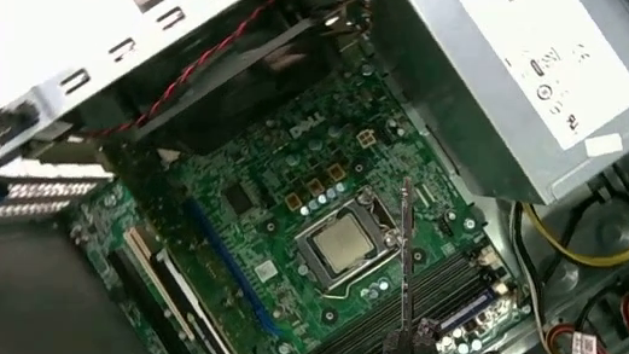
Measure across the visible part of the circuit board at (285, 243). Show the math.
True size ≈ 24.6 cm
Endpoints: (125, 310), (448, 177)
Size in the image = √((448 - 125)² + (310 - 177)²) = 349 px
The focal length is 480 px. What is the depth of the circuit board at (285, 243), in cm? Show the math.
Depth = focal length × true size / size in the image = 480 × 24.6 / 349 = 33.8 cm
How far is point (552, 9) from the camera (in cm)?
20.3
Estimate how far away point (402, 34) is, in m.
0.248
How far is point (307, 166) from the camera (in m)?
0.341
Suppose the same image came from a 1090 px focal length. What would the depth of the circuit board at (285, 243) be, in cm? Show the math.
Depth = focal length × true size / size in the image = 1090 × 24.6 / 349 = 76.8 cm
